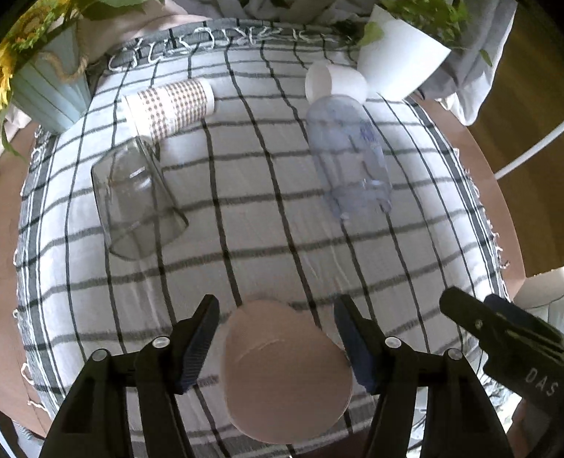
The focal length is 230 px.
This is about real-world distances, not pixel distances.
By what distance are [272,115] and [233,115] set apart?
0.047 metres

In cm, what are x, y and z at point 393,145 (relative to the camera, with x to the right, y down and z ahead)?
(15.5, -11.7, 27.5)

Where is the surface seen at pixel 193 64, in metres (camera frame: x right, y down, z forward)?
(-0.138, -0.267, 0.275)

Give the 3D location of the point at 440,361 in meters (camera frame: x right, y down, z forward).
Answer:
(0.063, 0.051, 0.061)

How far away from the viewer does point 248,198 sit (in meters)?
0.213

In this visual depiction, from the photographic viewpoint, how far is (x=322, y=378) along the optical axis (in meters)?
0.082

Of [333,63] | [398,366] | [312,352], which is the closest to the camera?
[398,366]

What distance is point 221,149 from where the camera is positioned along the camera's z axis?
226 mm

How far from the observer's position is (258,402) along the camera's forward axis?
7.5 centimetres

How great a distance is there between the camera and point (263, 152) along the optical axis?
0.764 ft

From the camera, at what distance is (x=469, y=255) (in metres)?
0.242

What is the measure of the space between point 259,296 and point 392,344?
0.131m

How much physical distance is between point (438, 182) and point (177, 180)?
0.342m

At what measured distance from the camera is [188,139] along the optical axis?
225 mm

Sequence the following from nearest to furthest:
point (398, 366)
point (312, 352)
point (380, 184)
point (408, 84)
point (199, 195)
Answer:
point (398, 366) → point (312, 352) → point (380, 184) → point (199, 195) → point (408, 84)

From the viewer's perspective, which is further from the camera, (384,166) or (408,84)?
(408,84)

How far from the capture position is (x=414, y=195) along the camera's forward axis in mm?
252

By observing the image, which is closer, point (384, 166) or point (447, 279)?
point (384, 166)

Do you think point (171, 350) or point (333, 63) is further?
point (333, 63)

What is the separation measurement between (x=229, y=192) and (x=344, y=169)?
0.353 feet

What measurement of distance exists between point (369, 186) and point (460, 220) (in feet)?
0.697

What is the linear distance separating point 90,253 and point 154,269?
3.18 inches

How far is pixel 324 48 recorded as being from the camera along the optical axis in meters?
0.337
